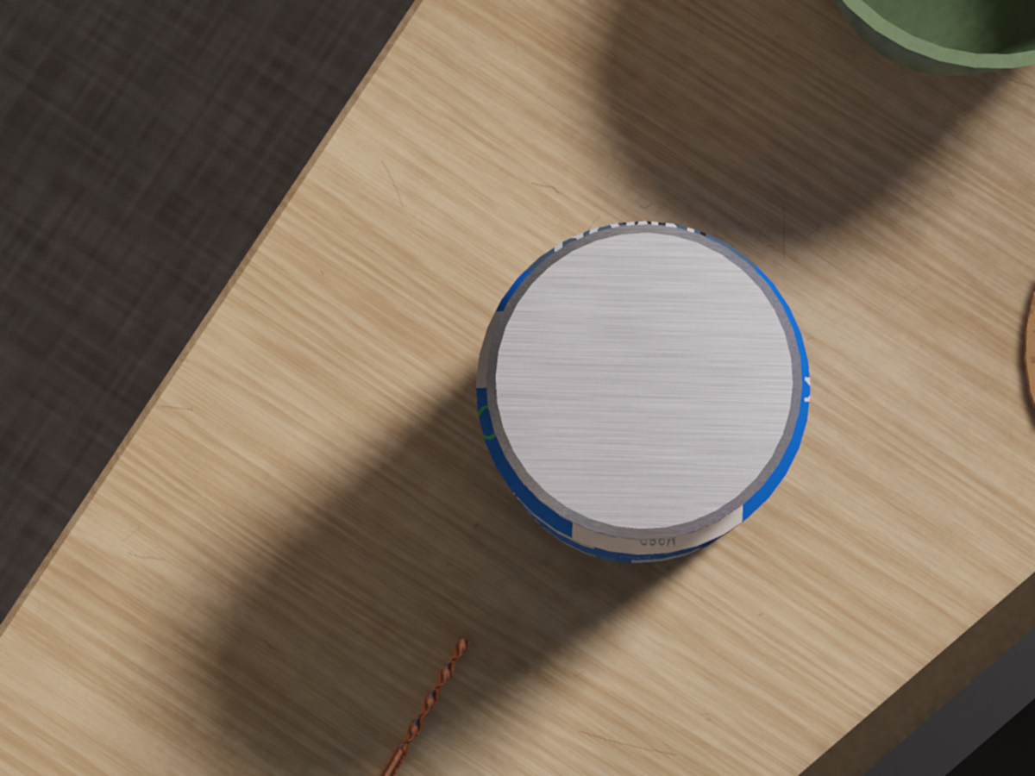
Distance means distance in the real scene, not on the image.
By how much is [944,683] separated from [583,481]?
0.345ft

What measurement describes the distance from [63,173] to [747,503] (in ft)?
3.16

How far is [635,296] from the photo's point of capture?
0.68m

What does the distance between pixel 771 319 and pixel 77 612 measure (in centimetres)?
21.7

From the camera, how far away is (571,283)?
676 millimetres

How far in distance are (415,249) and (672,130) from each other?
68 mm

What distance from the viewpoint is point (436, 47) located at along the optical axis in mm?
817

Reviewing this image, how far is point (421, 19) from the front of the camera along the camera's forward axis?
0.82 metres

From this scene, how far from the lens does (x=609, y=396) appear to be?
67.4 cm

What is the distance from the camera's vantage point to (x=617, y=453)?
673 millimetres

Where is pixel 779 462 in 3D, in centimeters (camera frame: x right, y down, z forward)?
(5.2, 1.5, 67.4)

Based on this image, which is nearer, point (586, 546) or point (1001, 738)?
point (586, 546)

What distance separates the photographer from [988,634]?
750mm

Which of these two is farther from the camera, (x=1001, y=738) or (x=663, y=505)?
(x=1001, y=738)

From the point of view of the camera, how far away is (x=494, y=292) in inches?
32.00

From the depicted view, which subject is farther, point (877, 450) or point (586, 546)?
point (877, 450)

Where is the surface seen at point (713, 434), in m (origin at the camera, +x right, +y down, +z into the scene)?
(0.039, 0.009, 0.673)
